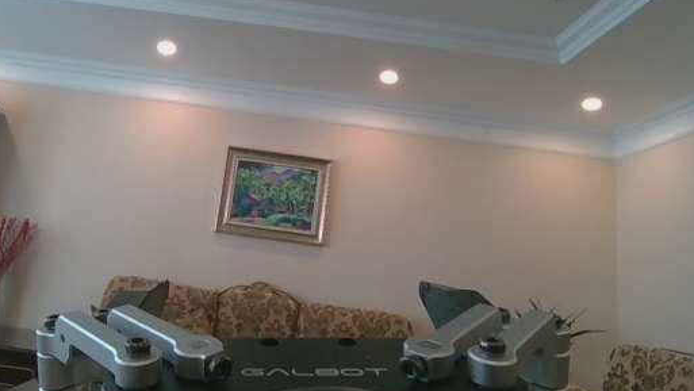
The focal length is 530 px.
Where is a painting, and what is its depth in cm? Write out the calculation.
Pixel: (276, 194)
Endpoints: (222, 189), (326, 203)
Apparent span = √((326 − 222)² + (203 − 189)²) = 105 px
True span ≈ 78.4 cm
Distance from the camera = focal length × true span ÷ apparent span = 530 × 78.4 ÷ 105 = 395.7 cm
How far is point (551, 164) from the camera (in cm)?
409.6
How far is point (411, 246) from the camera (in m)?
3.917
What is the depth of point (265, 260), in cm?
385.8
